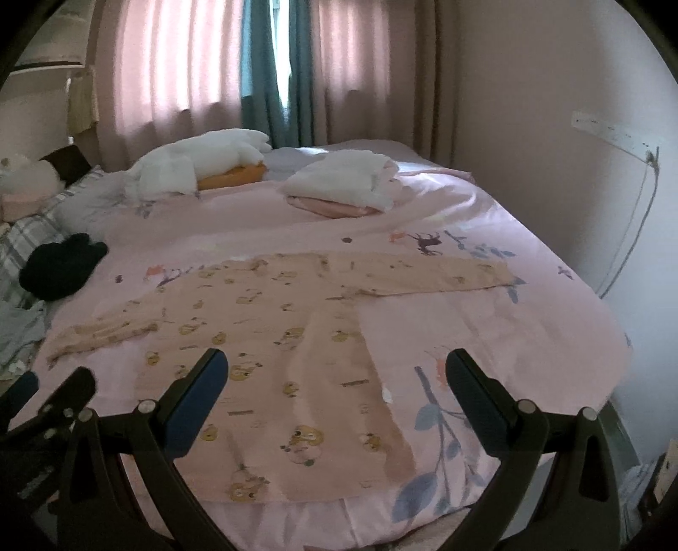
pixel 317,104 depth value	1136 millimetres
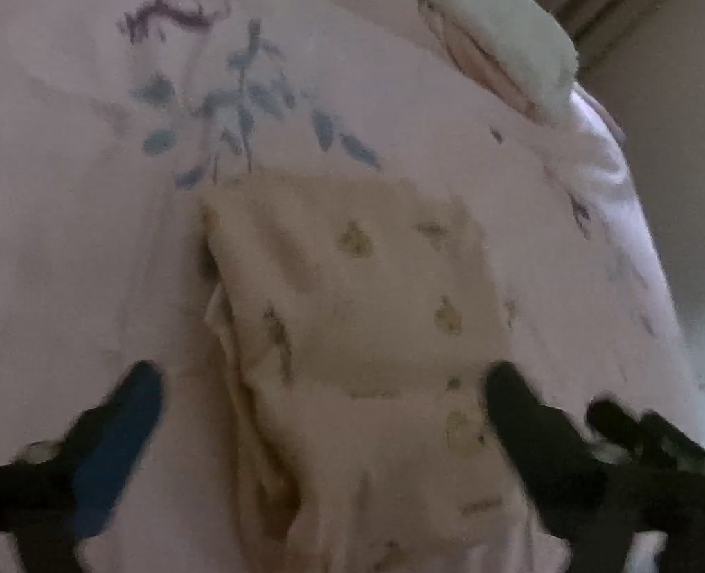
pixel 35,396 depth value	128 millimetres
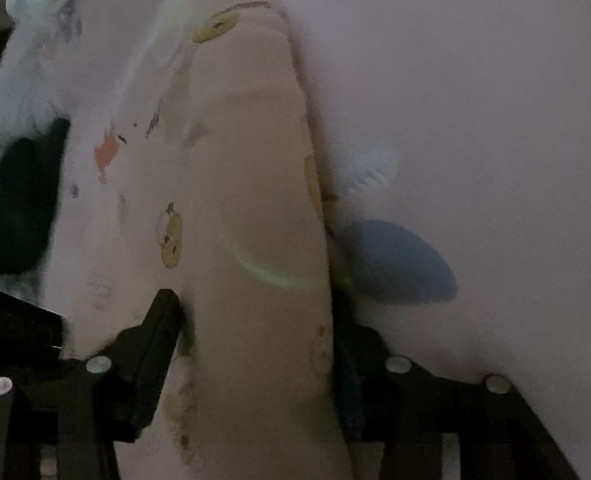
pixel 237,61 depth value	119 millimetres
